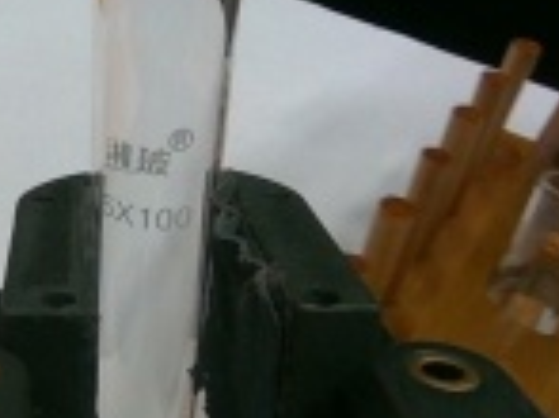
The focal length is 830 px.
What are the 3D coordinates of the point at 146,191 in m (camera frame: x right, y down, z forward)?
(-0.013, -0.002, 0.079)

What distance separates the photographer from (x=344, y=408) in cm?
8.1

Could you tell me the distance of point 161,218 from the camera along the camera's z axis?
0.265 feet

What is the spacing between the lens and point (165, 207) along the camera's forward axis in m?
0.080

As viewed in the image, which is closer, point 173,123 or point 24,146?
point 173,123

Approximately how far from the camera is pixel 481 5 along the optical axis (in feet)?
2.993

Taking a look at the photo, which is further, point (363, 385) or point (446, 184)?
point (446, 184)

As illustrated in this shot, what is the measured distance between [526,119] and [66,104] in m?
0.223

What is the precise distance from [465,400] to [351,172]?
1.001 ft

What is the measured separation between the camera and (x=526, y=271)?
0.199m

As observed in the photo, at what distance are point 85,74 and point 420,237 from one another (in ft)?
0.627

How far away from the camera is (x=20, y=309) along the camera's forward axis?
0.241 feet

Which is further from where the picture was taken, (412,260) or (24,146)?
(24,146)

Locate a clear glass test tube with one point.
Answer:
(165, 199)

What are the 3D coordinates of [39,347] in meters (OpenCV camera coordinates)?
(-0.022, 0.013, 0.074)

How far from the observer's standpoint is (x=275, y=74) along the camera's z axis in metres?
0.431

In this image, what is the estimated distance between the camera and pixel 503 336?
188 mm
